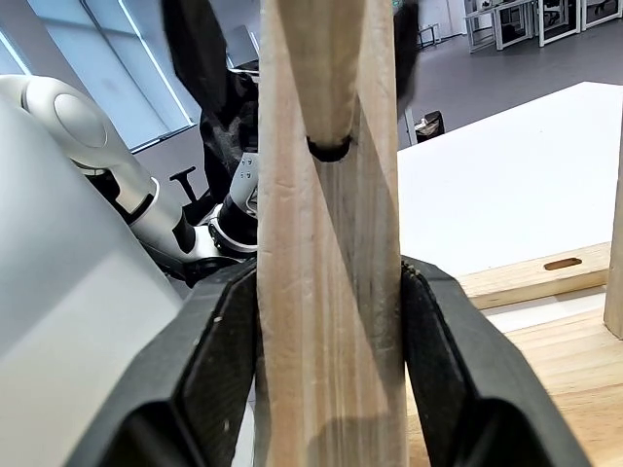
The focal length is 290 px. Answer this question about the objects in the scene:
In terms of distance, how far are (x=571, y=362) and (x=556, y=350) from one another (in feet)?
0.044

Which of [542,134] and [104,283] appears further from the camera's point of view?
[542,134]

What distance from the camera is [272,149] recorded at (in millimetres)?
84

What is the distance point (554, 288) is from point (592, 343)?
0.059 meters

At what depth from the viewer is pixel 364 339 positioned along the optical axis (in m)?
0.081

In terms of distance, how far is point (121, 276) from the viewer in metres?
0.222

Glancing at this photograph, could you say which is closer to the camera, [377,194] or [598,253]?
[377,194]

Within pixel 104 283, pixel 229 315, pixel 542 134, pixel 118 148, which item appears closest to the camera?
pixel 229 315

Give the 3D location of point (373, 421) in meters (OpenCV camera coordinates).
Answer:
(0.016, 0.048, 0.082)

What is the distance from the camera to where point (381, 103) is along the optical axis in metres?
0.082

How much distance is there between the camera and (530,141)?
0.526 metres

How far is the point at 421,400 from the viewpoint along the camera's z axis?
7.4 centimetres

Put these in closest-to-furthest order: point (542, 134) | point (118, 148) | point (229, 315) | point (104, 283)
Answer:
point (229, 315)
point (104, 283)
point (118, 148)
point (542, 134)

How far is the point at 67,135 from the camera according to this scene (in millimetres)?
236

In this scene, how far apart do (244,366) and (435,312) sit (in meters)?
0.050

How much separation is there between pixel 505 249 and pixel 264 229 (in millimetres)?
353

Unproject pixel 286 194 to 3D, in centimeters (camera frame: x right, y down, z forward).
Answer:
(-0.8, -1.5, 8.3)

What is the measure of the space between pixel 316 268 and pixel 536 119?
0.715 m

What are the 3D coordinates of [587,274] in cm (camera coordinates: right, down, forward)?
(24.5, 2.4, 26.5)

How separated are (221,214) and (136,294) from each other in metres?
0.142

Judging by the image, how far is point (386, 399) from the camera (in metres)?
0.083

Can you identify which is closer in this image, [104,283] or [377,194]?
[377,194]

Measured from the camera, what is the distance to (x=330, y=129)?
2.90 inches
